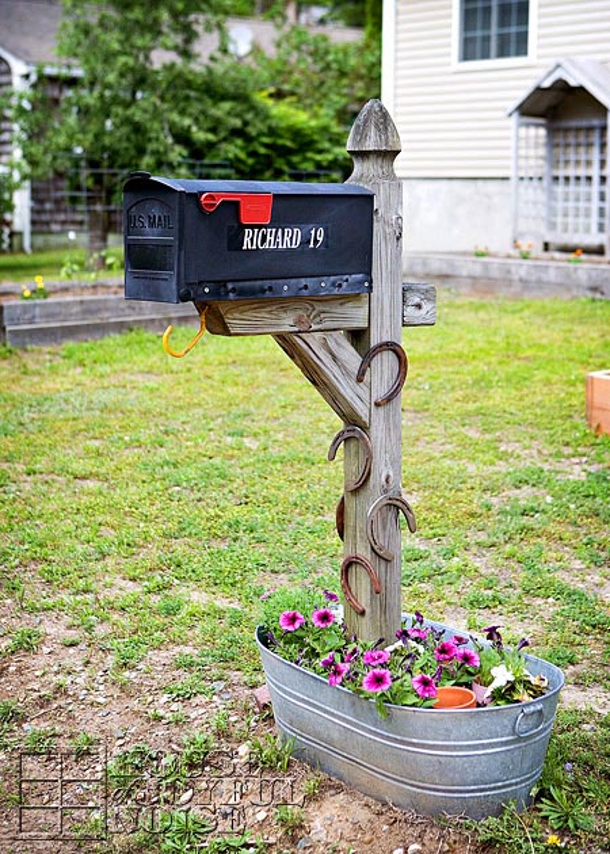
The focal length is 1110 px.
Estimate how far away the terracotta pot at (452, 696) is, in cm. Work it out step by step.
Edge pixels: (433, 702), (477, 702)
True size ≈ 11.1 cm
Apparent size = 477 − 433 = 44 px
Distance from the camera = focal length × true size ÷ apparent size = 1110 × 11.1 ÷ 44 = 280.0 cm
